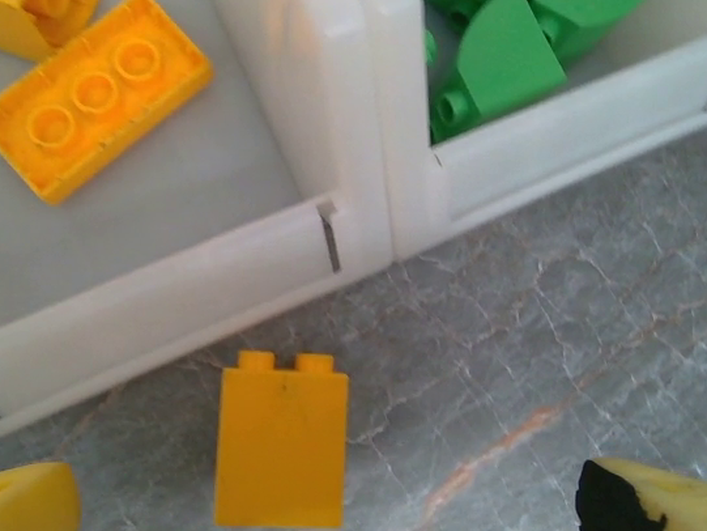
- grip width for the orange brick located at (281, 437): 0.032 m.
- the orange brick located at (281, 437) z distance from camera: 0.129 m.
